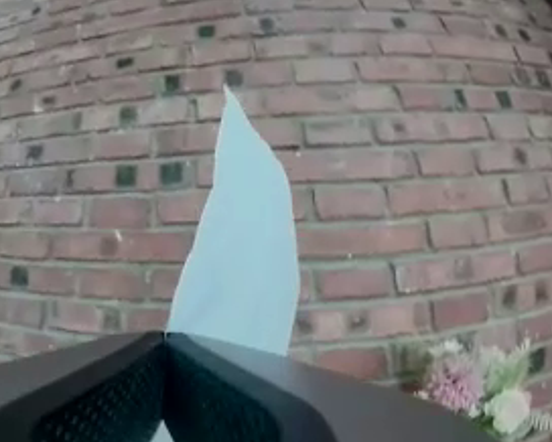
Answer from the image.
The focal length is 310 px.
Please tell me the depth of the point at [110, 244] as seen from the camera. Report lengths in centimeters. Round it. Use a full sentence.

From where the picture was taken, the point at [110, 244] is about 43 cm away.

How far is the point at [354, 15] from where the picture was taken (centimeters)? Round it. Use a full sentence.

From the viewpoint of this photo, the point at [354, 15] is 56 cm away.

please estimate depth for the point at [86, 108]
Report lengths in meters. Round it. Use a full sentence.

Measured from the camera, the point at [86, 108] is 0.46 m away.

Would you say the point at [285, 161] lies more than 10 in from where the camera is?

Yep

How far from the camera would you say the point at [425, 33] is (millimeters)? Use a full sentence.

Looking through the camera, the point at [425, 33] is about 569 mm away.

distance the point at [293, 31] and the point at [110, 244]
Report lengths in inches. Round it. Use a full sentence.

A straight line from the point at [293, 31] to the point at [110, 244] would be 20 in long.

